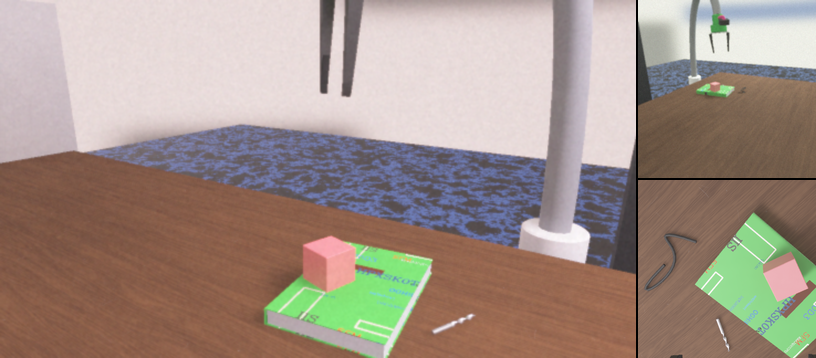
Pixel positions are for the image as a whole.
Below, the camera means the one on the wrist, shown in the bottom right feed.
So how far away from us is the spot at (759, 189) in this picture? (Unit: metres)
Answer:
Roughly 0.349 m from the viewpoint.
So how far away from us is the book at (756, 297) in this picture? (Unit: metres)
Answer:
Roughly 0.371 m from the viewpoint.
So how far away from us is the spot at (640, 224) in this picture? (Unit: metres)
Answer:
Roughly 0.382 m from the viewpoint.
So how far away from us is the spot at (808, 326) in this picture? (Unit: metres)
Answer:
Roughly 0.374 m from the viewpoint.
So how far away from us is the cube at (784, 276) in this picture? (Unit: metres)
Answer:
Roughly 0.315 m from the viewpoint.
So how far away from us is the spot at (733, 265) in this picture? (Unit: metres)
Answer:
Roughly 0.362 m from the viewpoint.
